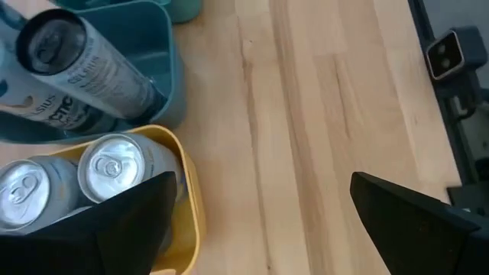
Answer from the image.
In the wrist cam, what up/down offset separates the end effector's pointing axis from the blue-and-silver soda can located at (66, 54)? up 0.053 m
State whether the blue-and-silver soda can located at (66, 54) appears left or right of the gripper. left
For the TCP to reach the teal tray located at (143, 42), what translation is needed in the TCP frame? left 0.149 m, then up 0.066 m, then forward 0.255 m
Identify whether the yellow tray located at (177, 260) is left or right of the gripper in the image. left
The blue-and-silver soda can located at (66, 54) — how far ahead of the fingertips along the approach axis? 0.092 m
